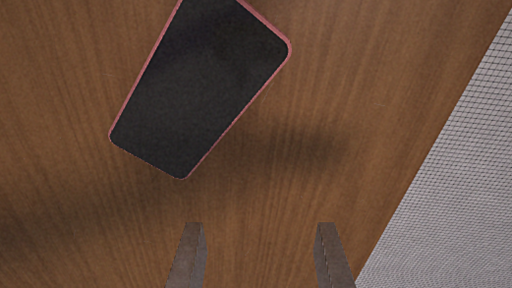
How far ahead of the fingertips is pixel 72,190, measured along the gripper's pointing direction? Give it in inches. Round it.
4 inches
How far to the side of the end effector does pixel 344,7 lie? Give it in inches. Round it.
Right by 2 inches
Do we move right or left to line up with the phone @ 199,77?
Left
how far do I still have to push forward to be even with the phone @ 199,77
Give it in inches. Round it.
4 inches
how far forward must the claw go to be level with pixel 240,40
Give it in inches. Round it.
4 inches
